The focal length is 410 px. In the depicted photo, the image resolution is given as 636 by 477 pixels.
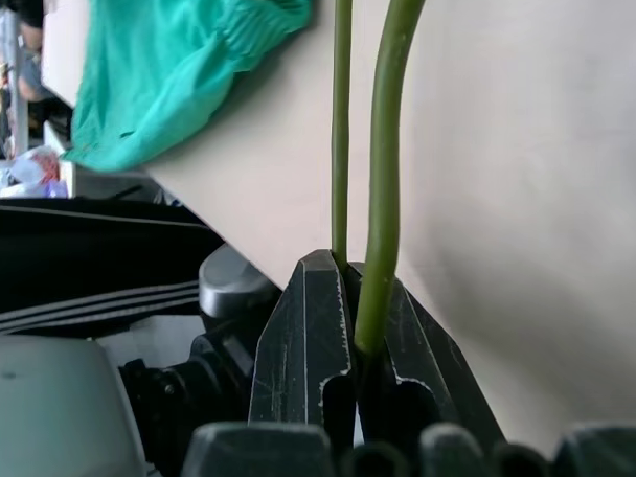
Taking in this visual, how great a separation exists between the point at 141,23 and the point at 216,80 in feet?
0.435

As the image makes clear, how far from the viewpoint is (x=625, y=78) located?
0.265 ft

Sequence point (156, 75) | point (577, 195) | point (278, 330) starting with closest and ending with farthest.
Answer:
point (278, 330) → point (577, 195) → point (156, 75)

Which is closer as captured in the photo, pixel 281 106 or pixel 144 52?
pixel 281 106

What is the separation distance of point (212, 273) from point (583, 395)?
1.218ft

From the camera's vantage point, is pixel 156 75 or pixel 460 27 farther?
pixel 156 75

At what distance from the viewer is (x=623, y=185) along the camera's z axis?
82 mm

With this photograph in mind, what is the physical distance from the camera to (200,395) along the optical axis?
28.6cm

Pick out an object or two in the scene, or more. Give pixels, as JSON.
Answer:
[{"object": "wire", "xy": [373, 182]}]

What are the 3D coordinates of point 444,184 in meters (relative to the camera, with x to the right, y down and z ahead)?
(0.034, -0.015, 0.113)

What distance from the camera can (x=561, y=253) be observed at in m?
0.092

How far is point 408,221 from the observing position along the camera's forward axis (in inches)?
4.85

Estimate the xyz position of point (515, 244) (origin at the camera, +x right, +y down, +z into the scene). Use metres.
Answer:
(0.047, 0.001, 0.100)

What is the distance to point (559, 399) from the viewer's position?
94 millimetres

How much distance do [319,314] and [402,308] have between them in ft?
0.048

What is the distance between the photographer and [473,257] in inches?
4.26

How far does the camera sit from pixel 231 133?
192 millimetres

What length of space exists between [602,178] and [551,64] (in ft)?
0.090
